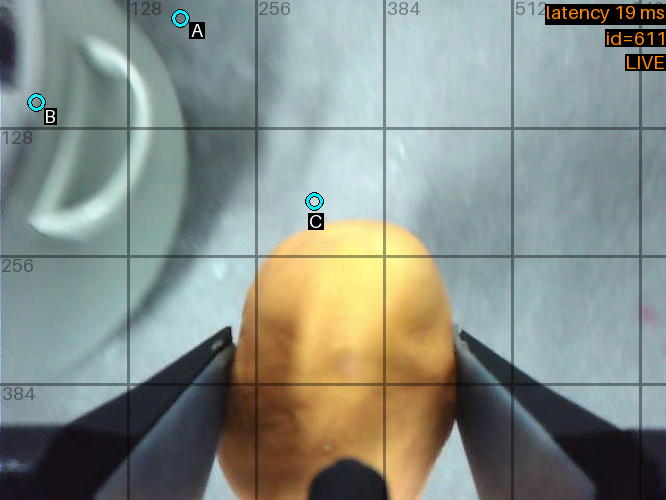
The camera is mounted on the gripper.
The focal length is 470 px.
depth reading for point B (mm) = 162
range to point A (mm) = 313
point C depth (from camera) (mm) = 284
